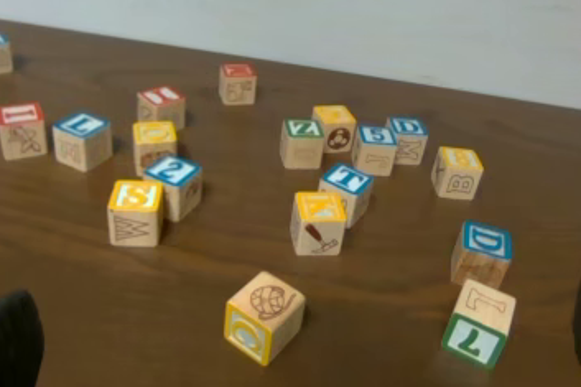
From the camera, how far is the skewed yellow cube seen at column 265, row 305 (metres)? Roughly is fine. 0.27 m
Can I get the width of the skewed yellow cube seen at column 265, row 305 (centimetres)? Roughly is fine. 4 cm
